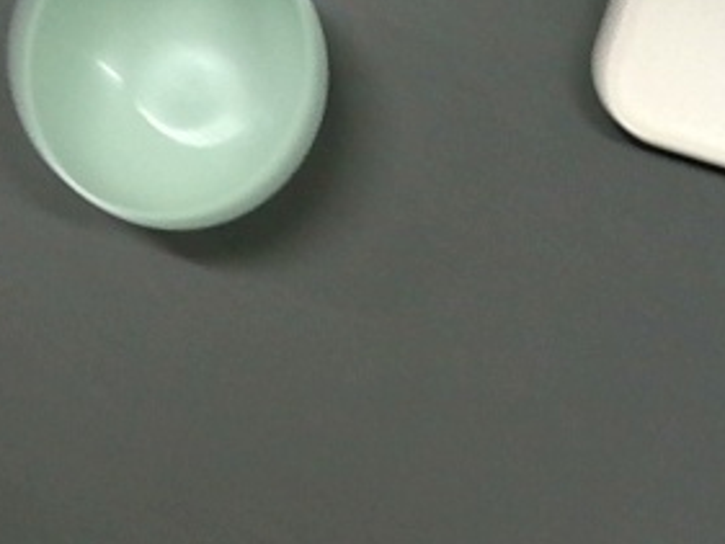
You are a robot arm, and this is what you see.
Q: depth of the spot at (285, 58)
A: 0.466m
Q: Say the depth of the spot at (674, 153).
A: 0.495m
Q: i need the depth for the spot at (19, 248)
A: 0.507m
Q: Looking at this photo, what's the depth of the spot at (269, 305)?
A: 0.502m
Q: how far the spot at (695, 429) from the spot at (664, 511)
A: 0.044m
